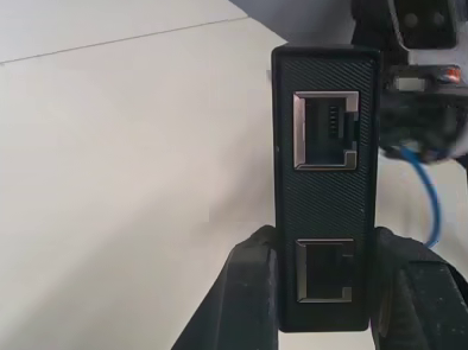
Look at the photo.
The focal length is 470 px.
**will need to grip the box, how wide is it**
About 2.0 cm.

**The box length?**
About 5.6 cm.

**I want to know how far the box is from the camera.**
About 9.0 cm.

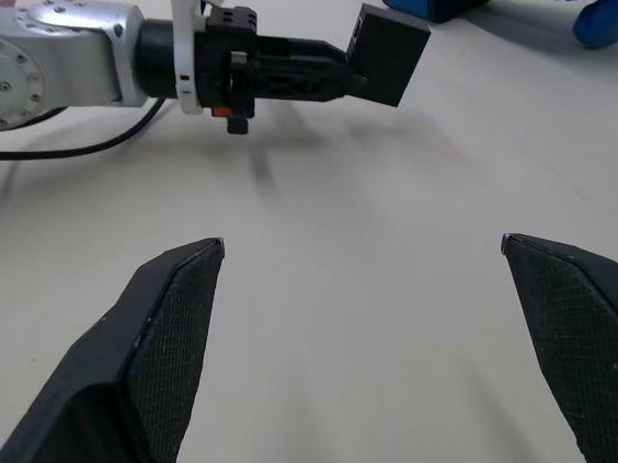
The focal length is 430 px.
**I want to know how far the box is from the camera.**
About 28.3 cm.

